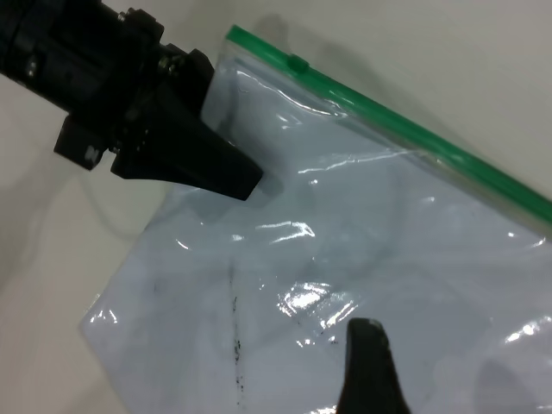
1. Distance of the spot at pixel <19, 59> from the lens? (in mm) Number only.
223
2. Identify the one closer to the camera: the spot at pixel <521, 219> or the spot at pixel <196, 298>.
spot at pixel <521, 219>
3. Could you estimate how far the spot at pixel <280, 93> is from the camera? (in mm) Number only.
309
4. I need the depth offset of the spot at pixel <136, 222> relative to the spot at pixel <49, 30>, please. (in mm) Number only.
136
